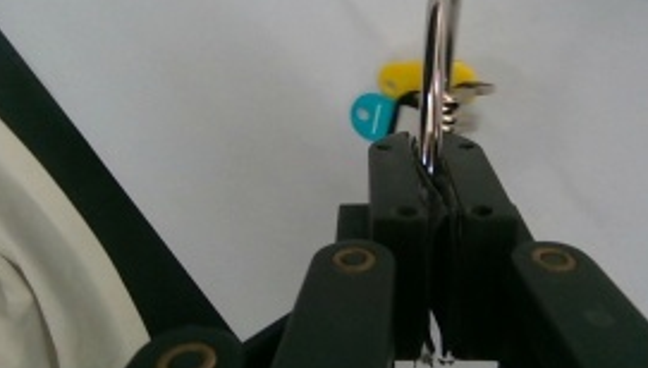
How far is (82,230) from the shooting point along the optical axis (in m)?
0.367

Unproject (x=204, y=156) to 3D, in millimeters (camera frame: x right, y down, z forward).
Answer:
(-58, -14, 262)

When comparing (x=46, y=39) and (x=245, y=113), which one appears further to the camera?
(x=46, y=39)

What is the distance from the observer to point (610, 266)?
217 millimetres

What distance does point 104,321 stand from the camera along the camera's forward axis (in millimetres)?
371

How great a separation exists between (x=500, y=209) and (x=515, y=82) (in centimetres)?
15.4

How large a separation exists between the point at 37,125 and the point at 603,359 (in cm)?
37.6

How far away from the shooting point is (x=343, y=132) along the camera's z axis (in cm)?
24.1

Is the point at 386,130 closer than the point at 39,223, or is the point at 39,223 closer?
the point at 386,130

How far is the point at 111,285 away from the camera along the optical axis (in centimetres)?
36.9

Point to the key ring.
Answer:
[441,63]

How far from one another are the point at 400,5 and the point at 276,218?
0.116 m

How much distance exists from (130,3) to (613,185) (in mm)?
242

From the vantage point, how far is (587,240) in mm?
218

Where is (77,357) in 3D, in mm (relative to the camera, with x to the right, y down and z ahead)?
(-157, 111, 361)

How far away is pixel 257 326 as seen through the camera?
0.269 metres

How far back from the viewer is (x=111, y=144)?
27.5 centimetres

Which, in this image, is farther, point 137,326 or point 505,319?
point 137,326
